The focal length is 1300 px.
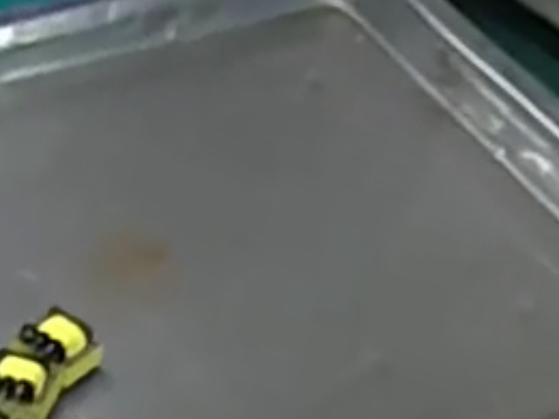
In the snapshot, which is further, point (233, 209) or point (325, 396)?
point (233, 209)

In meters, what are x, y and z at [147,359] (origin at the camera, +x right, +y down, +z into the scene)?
(-0.045, 0.051, 0.440)

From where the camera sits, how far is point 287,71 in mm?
578

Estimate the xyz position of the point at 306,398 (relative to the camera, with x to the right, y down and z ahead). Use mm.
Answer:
(9, 64, 439)

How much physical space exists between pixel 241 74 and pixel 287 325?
15.0cm

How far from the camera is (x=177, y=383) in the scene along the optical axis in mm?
434

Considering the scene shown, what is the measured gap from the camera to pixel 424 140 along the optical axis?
21.54 inches

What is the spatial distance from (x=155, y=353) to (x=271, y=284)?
5.8 cm

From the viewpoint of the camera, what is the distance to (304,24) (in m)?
0.606

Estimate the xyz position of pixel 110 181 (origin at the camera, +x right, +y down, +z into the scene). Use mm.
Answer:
(-67, -11, 511)

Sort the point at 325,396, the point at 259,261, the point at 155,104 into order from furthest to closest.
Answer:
the point at 155,104 > the point at 259,261 > the point at 325,396

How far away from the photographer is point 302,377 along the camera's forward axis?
0.447 metres

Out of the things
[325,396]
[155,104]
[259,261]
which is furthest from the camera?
[155,104]

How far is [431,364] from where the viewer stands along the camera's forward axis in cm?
45.4

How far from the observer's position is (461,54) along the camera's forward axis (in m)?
0.566

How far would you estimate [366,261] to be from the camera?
0.493 metres

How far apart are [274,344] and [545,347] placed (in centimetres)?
9.5

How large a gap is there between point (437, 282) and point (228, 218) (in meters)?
0.084

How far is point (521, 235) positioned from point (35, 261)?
0.185 meters

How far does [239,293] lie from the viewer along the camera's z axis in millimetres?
475

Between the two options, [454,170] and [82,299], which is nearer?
[82,299]

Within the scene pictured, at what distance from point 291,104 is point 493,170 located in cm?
9.0

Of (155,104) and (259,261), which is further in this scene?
(155,104)
